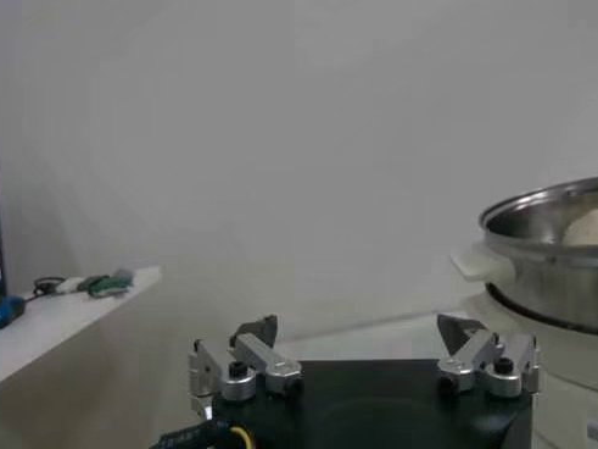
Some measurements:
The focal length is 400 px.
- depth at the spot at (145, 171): 29 in.
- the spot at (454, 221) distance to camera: 27 in.
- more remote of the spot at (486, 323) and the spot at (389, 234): The spot at (389, 234).
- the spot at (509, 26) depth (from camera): 24 in.
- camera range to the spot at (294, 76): 26 in.
